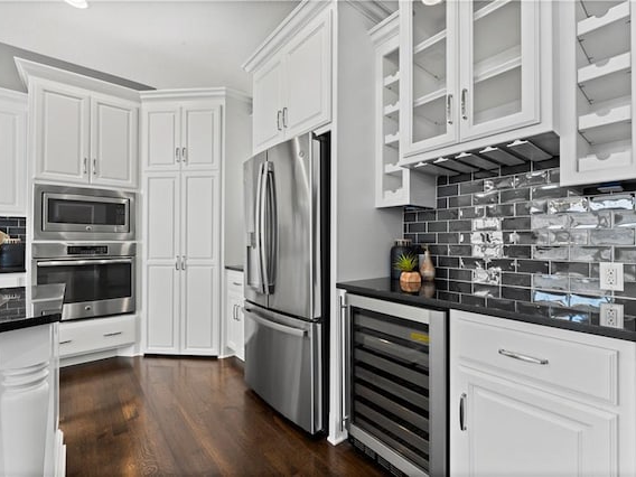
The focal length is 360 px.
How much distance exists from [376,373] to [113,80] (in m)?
4.17

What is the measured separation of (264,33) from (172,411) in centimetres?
305

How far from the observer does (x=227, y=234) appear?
3.68 metres

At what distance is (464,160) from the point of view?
6.00 feet

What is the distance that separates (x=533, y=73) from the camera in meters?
1.40

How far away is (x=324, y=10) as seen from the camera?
7.07 feet

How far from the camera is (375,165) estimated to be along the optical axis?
2269 mm

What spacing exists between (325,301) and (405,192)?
2.59ft

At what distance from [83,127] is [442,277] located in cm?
344

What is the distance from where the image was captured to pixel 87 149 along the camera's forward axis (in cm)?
345

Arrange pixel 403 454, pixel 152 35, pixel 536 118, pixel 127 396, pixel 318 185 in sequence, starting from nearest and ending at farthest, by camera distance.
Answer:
pixel 536 118 → pixel 403 454 → pixel 318 185 → pixel 127 396 → pixel 152 35

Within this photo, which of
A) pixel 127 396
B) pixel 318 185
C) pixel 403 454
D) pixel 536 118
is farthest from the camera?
pixel 127 396

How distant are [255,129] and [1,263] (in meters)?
2.75

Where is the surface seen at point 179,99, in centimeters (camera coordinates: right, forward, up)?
(-138, 365, 140)

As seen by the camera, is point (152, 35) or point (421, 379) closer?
point (421, 379)

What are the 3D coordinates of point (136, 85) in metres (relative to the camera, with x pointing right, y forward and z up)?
(-2.06, 4.16, 1.74)

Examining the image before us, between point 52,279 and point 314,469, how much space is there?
9.42 ft

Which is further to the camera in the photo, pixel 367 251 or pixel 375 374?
pixel 367 251

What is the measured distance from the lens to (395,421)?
171 cm

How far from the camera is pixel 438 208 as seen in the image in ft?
7.24

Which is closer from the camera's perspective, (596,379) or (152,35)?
(596,379)

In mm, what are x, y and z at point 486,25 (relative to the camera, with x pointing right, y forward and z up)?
(749, 1583, 946)

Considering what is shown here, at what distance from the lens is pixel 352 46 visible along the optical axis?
2.15m
